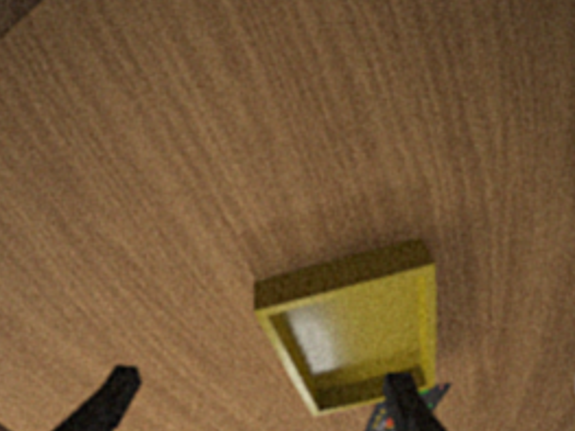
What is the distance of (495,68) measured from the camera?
0.12m

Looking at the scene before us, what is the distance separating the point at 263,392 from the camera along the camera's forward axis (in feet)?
0.70

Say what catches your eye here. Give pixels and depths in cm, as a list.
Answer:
- tray (353, 324): 17.9 cm

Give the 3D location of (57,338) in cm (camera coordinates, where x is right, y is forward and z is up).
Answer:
(-13.4, 17.8, -6.5)

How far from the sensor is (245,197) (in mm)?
141

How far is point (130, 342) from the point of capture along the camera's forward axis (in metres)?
0.18

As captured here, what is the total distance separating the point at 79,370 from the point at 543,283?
0.29 metres

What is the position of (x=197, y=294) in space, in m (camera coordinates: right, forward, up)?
(-0.042, 0.166, -0.036)

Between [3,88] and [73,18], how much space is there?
0.128 ft

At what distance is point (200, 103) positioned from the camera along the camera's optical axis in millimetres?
121

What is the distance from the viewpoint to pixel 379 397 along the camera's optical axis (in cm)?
19.4

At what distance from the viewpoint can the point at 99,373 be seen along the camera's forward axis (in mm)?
197

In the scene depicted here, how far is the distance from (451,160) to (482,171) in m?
0.02

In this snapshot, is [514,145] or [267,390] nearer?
[514,145]

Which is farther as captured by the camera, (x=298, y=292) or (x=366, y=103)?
(x=298, y=292)

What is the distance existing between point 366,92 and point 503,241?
0.10 metres

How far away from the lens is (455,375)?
0.22 meters

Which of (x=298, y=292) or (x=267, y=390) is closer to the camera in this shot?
(x=298, y=292)
